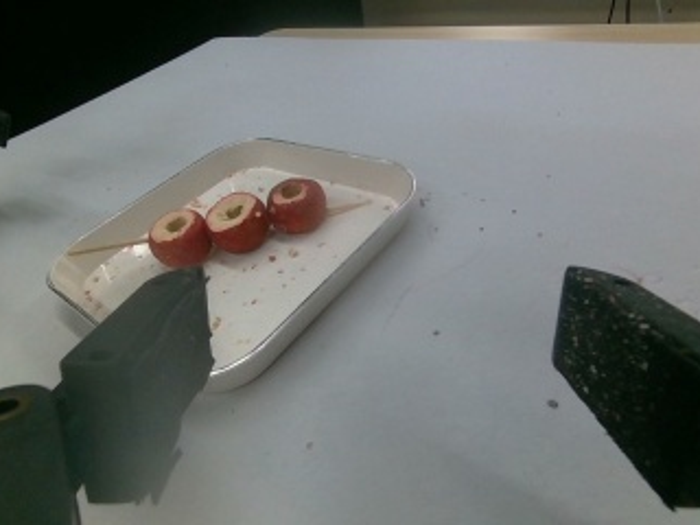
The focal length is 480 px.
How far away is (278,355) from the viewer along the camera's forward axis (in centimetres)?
18.4

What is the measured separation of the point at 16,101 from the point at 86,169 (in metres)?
0.77

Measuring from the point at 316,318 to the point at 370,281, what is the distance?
0.03 m

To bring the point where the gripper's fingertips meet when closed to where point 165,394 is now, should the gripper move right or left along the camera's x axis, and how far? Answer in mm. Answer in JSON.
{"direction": "left", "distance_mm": 34}

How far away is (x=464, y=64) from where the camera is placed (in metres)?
0.37

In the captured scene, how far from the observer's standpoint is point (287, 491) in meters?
0.14

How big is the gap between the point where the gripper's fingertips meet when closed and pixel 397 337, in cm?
7.2

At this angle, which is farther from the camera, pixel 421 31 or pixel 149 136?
pixel 421 31

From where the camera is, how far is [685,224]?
19.4 cm

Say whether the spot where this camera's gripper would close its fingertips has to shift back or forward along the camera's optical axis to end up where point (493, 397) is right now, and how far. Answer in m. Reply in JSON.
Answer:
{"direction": "forward", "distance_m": 0.040}

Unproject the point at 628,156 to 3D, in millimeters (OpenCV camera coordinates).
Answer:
(138, -53, 238)

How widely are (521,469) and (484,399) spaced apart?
0.02 m

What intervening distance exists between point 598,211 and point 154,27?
1123 mm

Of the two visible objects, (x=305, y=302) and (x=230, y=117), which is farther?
(x=230, y=117)

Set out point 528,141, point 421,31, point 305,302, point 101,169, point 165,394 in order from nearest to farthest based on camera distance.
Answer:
point 165,394 → point 305,302 → point 528,141 → point 101,169 → point 421,31

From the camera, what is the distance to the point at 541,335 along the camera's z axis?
0.17 meters

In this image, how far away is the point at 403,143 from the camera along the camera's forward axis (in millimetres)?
297

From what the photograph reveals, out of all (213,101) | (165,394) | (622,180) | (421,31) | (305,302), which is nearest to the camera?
(165,394)

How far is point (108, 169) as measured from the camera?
0.36 meters

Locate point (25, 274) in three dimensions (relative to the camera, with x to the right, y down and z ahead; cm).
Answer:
(-18.9, 0.7, 27.1)

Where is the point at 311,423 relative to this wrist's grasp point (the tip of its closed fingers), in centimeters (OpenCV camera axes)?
(-1.9, 4.7, 4.6)

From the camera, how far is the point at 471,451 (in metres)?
0.14

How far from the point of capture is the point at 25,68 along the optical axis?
929mm

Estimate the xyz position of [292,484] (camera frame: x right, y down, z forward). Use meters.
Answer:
(-0.018, 0.068, 0.144)

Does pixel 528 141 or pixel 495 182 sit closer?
pixel 495 182

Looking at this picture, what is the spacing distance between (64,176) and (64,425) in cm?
37.7
